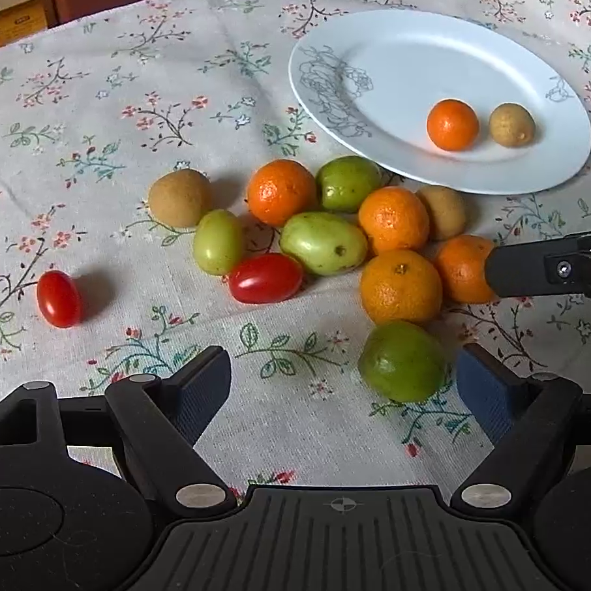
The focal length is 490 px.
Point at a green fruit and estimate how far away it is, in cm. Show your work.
Position in the image: (402, 360)
Edge pixels: (388, 398), (421, 327)
Size in pixels = √((421 - 388)² + (398 - 327)²) = 78 px
Actual size ≈ 2.9 cm
Distance from the camera = focal length × actual size / size in pixels = 490 × 2.9 / 78 = 18.2 cm
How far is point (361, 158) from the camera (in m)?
0.235
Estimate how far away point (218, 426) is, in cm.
16.7
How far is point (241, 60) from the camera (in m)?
0.314
